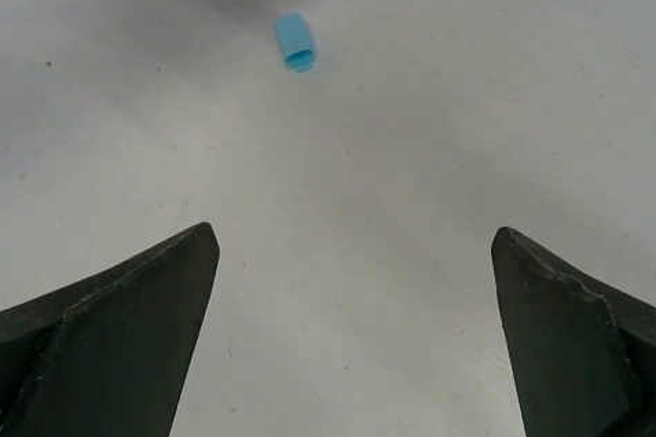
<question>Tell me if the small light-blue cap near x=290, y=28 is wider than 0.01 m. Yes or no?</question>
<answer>yes</answer>
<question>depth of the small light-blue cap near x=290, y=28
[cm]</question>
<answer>It's about 41.0 cm away.</answer>
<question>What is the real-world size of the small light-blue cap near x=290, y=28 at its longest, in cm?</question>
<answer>4.5 cm, roughly.</answer>
